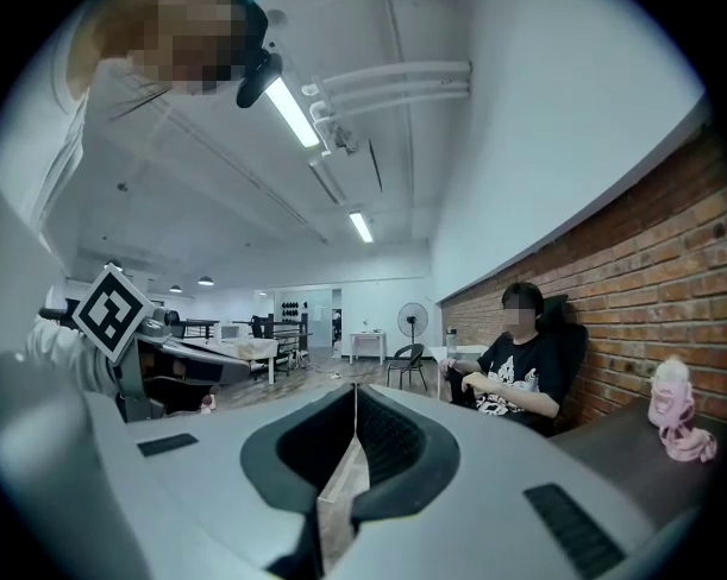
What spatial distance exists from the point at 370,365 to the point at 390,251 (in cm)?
272.4

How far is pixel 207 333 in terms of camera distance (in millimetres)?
2141

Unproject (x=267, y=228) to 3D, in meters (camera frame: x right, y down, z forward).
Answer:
(-2.131, -1.379, 3.616)

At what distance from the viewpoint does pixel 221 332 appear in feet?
6.018

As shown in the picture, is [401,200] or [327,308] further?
[327,308]

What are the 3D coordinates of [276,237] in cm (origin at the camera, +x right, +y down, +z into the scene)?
(-209.7, -129.9, 403.0)

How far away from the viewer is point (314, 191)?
2789 millimetres

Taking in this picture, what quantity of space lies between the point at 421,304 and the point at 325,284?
2.360 metres

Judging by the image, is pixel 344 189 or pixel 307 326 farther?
pixel 307 326

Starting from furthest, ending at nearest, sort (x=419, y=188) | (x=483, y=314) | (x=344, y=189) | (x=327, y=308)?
(x=327, y=308), (x=419, y=188), (x=344, y=189), (x=483, y=314)

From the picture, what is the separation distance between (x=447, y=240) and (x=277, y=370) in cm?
363.0

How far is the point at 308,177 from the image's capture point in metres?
2.467

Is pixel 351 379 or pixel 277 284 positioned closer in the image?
pixel 351 379

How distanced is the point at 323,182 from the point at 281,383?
294.0cm

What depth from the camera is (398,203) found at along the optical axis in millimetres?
3053

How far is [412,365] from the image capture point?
222.9 centimetres

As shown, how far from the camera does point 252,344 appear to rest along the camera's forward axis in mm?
2091

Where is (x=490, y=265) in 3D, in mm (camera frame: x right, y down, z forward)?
(997, -198, 1246)

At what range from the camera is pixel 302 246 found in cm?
457.1

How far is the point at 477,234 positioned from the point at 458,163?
865mm

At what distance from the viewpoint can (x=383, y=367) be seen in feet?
11.140

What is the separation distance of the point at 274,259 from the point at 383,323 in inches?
129.39

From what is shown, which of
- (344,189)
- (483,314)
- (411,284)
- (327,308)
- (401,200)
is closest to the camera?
(483,314)
